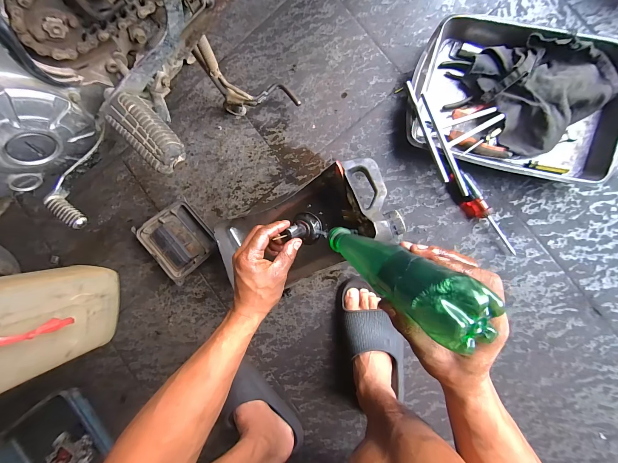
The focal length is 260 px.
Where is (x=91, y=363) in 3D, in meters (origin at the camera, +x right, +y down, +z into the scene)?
(-0.535, 0.325, 0.647)

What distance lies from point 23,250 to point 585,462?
1.294 m

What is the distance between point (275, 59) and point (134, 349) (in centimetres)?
73.1

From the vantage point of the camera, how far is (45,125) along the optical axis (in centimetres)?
28.5

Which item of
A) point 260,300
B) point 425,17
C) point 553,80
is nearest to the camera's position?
point 260,300

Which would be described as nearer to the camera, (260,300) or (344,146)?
(260,300)

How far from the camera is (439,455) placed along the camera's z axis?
0.219m

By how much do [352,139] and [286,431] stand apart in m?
0.610

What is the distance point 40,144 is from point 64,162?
0.040 m

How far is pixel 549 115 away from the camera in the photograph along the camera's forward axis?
1.459ft

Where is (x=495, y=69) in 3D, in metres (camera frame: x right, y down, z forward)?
(0.329, -0.286, 0.466)

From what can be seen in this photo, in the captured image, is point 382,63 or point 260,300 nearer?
point 260,300

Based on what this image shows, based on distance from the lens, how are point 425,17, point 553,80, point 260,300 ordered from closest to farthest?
point 260,300 < point 553,80 < point 425,17

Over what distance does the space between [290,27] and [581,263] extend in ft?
2.380

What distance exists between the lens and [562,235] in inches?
18.96

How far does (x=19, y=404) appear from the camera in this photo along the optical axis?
63.6 centimetres

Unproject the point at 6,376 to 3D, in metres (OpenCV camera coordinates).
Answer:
(-0.478, 0.230, 0.416)

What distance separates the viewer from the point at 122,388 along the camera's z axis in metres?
0.633

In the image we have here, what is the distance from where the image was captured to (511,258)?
498 mm

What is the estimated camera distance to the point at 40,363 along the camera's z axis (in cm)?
46.2

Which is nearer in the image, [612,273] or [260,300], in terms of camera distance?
[260,300]

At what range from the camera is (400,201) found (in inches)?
20.83

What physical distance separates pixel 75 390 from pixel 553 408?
1.019 metres
